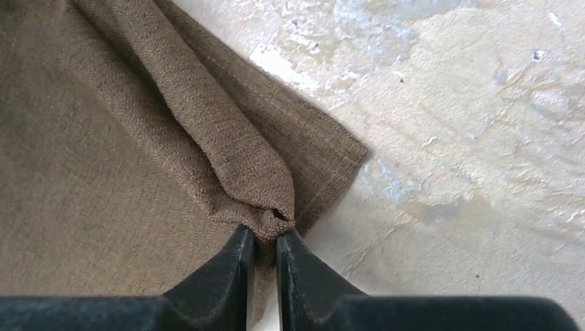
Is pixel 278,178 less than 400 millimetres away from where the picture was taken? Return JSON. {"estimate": true}
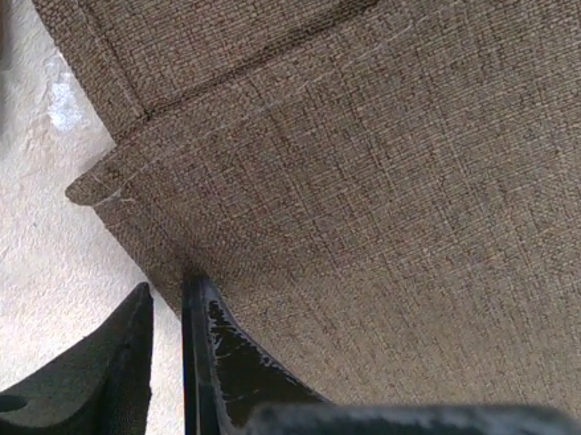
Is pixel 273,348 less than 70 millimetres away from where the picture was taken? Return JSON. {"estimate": false}
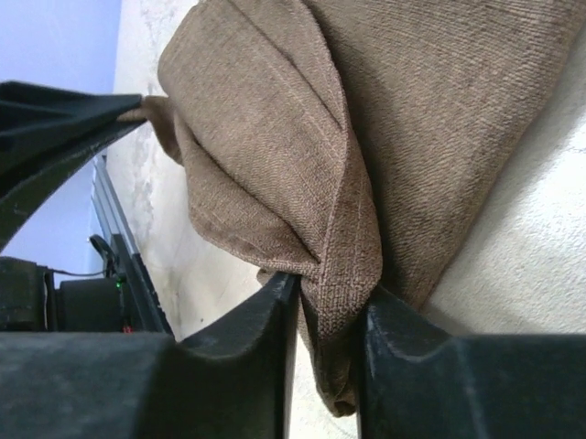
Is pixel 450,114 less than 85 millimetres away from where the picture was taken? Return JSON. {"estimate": false}
